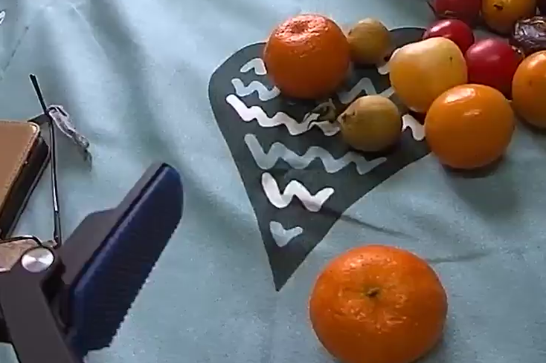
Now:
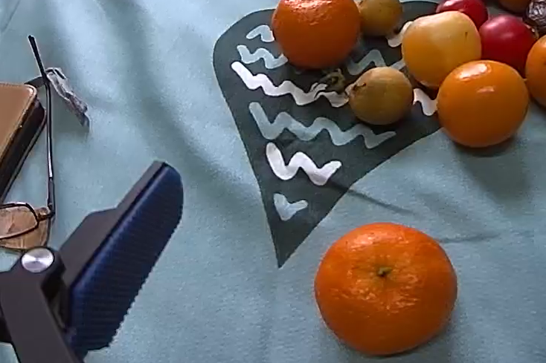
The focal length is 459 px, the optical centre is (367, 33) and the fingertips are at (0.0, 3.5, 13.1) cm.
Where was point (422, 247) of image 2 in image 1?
[410, 267]
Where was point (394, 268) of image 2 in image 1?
[383, 288]
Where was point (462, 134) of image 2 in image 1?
[451, 157]
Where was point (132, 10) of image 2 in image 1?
[130, 47]
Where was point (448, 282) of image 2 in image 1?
[437, 300]
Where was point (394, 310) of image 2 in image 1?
[384, 328]
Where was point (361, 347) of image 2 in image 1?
out of view
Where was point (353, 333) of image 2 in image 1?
[347, 352]
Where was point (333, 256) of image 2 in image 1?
[326, 278]
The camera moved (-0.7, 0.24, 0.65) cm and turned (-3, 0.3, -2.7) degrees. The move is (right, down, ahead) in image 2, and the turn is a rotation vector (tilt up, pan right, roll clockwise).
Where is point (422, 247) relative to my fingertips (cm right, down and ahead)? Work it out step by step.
In image 1: (410, 267)
Lens distortion: significant, but it mostly cancels in the depth
With the camera's turn undone = (410, 267) rotated by (3, -0.3, 2.7) degrees = (396, 239)
Parallax in x = 396 - 422 = -26 px
Pixels from centre = 396 - 367 = 29 px
Depth = (focal length * move right - pixels from centre * move ahead) / parallax = (459 * (-0.7) - 29 * 0.65) / (-26) = (-321.3 - 18.85) / (-26) = -340.15 / (-26) = 13.1 cm
Right of the camera ~ 1.7 cm
Down from the camera ~ 6.7 cm
Offset = (right, down, depth) - fingertips = (1.7, 6.7, 13.1) - (0.0, 3.5, 13.1) = (1.7, 3.2, 0.0) cm
Would the fingertips close on that exact spot? no
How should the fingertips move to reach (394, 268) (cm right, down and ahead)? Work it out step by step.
In image 1: (383, 288)
Lens distortion: significant, but it mostly cancels in the depth
With the camera's turn undone = (383, 288) rotated by (3, -0.3, 2.7) degrees = (369, 258)
Parallax in x = 369 - 394 = -25 px
Pixels from centre = 369 - 367 = 2 px
Depth = (focal length * move right - pixels from centre * move ahead) / parallax = (459 * (-0.7) - 2 * 0.65) / (-25) = (-321.3 - 1.3) / (-25) = -322.6 / (-25) = 12.9 cm
Right of the camera ~ 0.9 cm
Down from the camera ~ 7.3 cm
Offset = (right, down, depth) - fingertips = (0.9, 7.3, 12.9) - (0.0, 3.5, 13.1) = (0.9, 3.8, -0.2) cm
Would the fingertips close on that exact spot? no
